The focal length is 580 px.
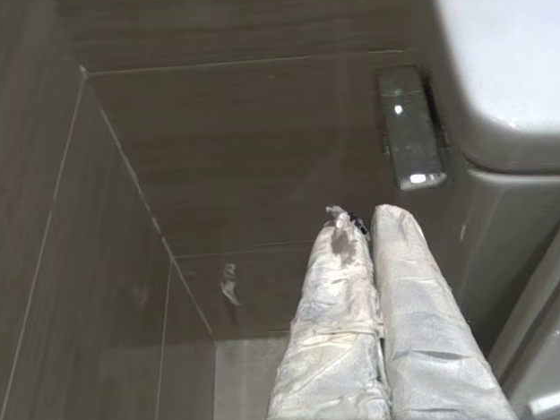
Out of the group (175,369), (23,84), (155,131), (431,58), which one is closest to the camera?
(431,58)

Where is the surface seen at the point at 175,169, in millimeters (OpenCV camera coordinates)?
(-113, -43, 650)

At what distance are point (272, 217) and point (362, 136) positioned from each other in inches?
6.35

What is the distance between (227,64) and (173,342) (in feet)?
1.296

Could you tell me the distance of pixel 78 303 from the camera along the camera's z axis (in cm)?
50.5

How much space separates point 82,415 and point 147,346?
191mm

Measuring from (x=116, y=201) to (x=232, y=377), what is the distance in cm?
44.7

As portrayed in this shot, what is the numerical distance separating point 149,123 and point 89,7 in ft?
0.426

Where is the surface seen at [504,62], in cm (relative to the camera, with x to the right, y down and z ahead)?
(10.3, -6.8, 26.8)

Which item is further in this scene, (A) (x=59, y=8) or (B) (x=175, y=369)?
(B) (x=175, y=369)

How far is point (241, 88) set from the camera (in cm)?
57.5

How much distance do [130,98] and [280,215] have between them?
0.240m

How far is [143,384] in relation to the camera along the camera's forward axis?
2.121 ft

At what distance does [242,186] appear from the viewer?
2.225 ft

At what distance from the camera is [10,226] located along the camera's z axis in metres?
0.411

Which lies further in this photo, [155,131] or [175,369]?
[175,369]

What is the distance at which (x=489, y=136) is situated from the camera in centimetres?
24.4

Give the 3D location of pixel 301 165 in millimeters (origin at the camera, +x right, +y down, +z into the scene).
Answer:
(26, -49, 663)

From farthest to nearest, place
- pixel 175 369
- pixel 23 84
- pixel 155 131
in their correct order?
pixel 175 369
pixel 155 131
pixel 23 84

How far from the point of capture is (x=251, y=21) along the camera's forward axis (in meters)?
0.519

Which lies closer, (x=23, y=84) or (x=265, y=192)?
(x=23, y=84)

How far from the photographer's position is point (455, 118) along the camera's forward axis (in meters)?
0.270

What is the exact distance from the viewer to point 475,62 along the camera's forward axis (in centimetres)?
27.2
